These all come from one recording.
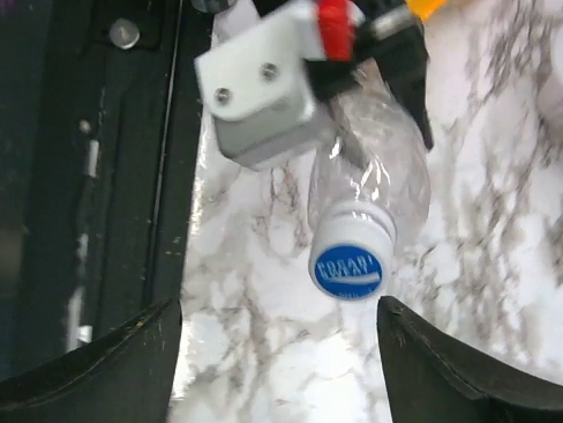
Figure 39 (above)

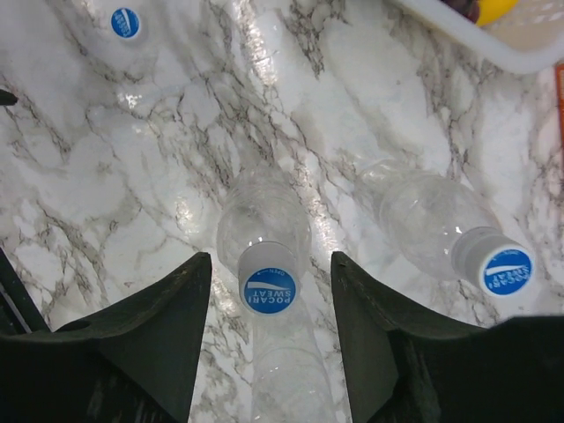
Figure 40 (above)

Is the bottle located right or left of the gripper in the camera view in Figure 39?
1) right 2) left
1
